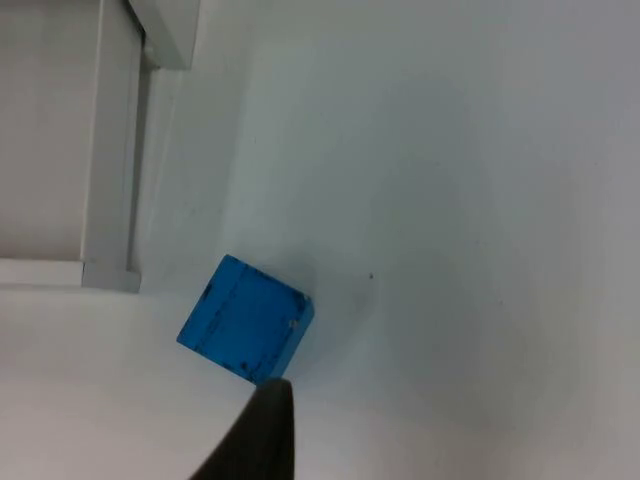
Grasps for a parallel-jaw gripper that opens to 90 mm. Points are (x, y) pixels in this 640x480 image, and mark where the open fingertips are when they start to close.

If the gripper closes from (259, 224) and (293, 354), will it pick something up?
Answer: No

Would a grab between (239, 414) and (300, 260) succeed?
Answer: Yes

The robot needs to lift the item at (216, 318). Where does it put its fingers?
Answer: [[196, 296], [312, 358]]

